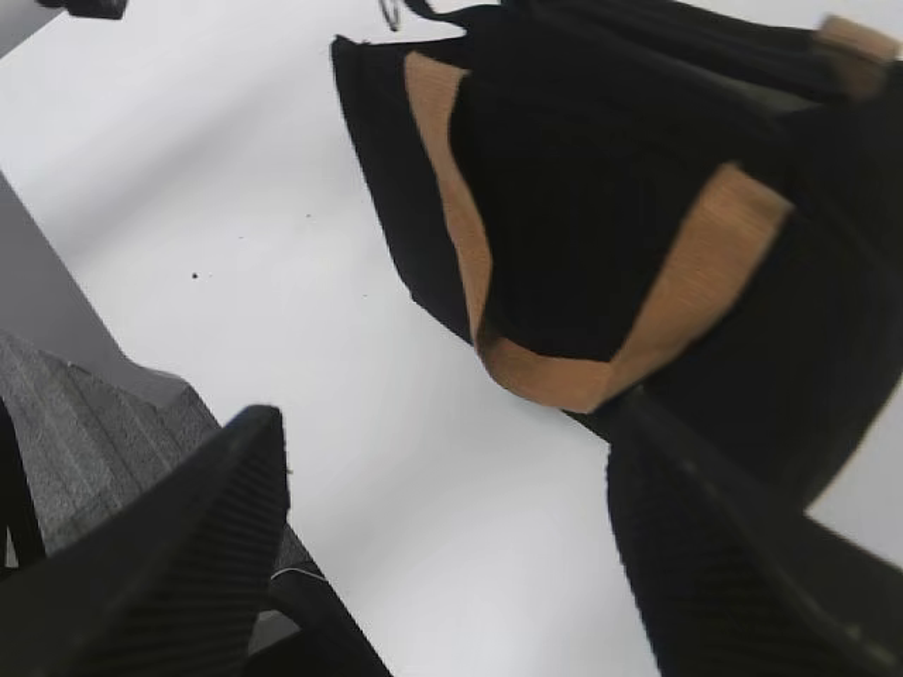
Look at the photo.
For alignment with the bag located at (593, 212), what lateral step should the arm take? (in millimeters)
I'd say 62 millimeters right.

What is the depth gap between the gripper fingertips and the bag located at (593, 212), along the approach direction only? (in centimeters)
That'd be 17 centimeters.

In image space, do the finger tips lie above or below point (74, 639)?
In the photo, the finger tips are above point (74, 639).

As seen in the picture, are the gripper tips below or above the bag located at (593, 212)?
In the picture, the gripper tips are below the bag located at (593, 212).

